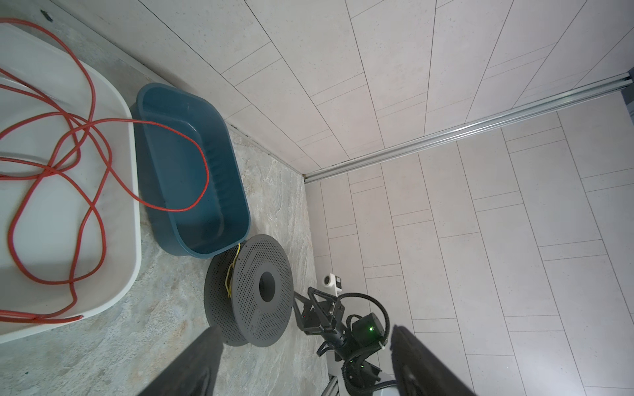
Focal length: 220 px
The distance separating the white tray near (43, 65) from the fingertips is 0.348 m.
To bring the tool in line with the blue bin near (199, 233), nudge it left.
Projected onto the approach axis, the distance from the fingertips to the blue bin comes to 0.282 m.
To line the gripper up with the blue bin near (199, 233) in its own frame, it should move 0.188 m left and 0.125 m down.
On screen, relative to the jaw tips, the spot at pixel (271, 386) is lower.
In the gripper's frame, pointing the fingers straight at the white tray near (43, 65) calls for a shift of 0.260 m left and 0.112 m up.
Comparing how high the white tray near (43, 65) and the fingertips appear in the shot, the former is higher.
